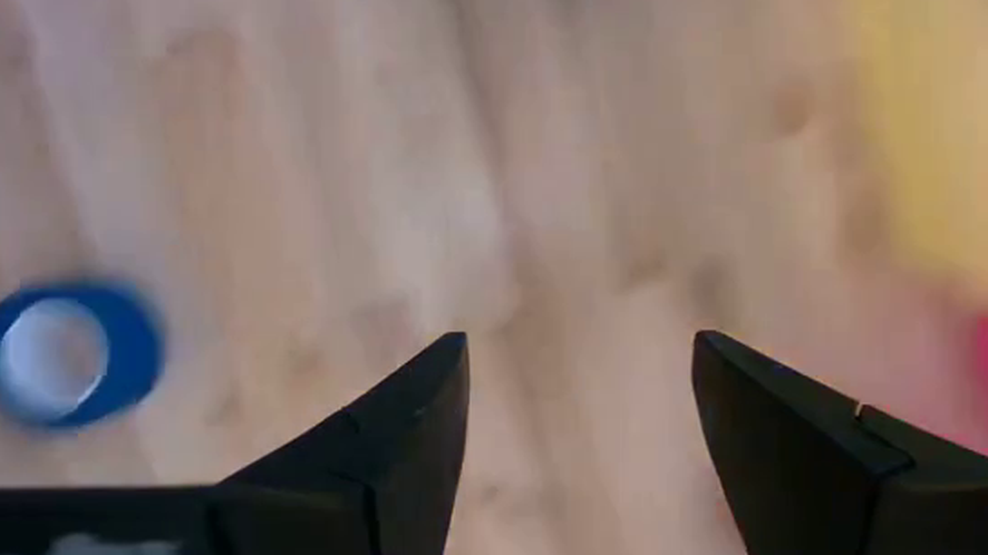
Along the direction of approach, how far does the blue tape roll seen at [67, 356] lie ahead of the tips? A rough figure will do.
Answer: Close to 0.12 metres.
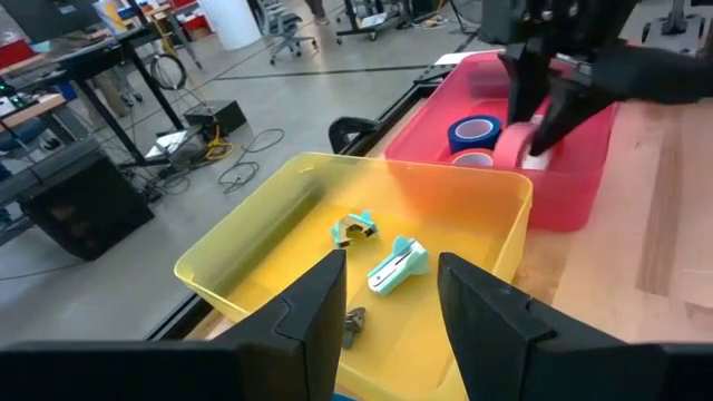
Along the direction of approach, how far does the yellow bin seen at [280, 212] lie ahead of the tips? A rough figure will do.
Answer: Close to 0.28 metres.
